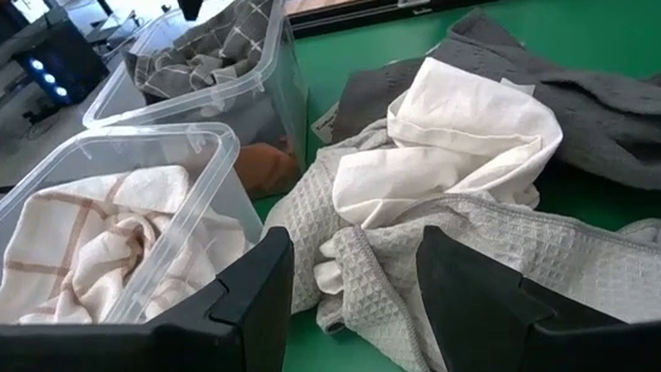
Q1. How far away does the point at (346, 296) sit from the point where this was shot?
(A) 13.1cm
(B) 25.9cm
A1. (B)

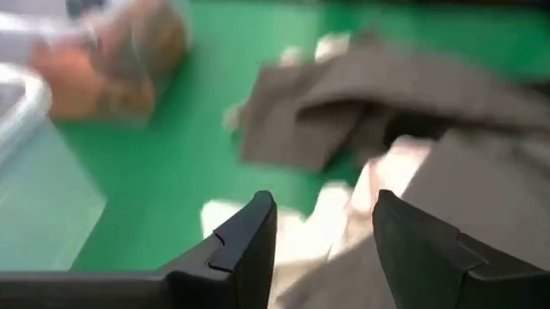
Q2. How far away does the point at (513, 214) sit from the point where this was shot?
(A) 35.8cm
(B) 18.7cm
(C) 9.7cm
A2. (B)

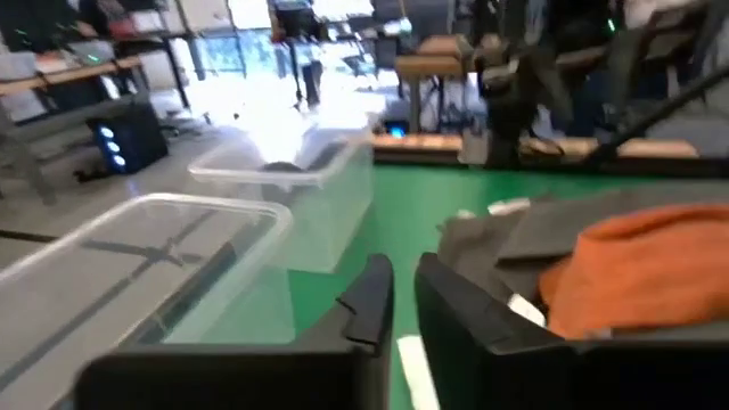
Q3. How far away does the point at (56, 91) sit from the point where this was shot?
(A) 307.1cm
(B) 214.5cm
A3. (A)

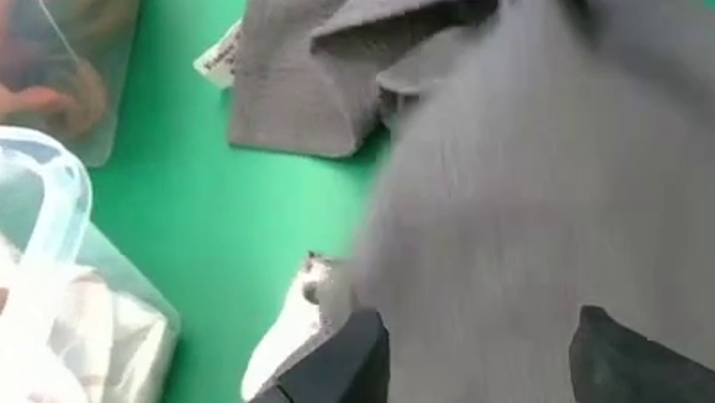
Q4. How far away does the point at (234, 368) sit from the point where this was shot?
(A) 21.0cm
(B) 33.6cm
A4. (B)

